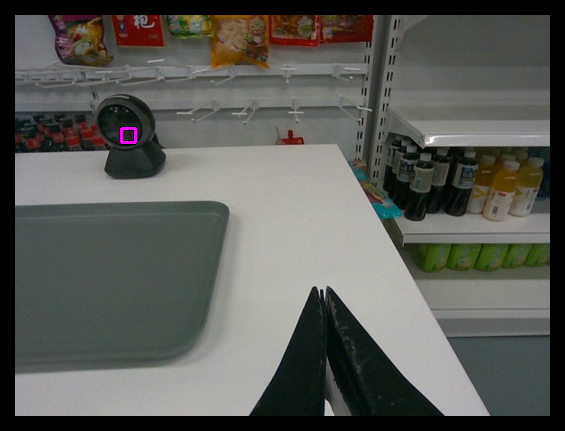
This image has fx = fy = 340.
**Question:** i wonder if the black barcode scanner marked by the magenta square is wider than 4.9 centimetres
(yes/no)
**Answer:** Yes.

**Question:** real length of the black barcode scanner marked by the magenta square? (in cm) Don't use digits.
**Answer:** Fourteen centimetres.

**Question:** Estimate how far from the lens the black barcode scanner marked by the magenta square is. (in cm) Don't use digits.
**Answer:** Fifty-eight centimetres.

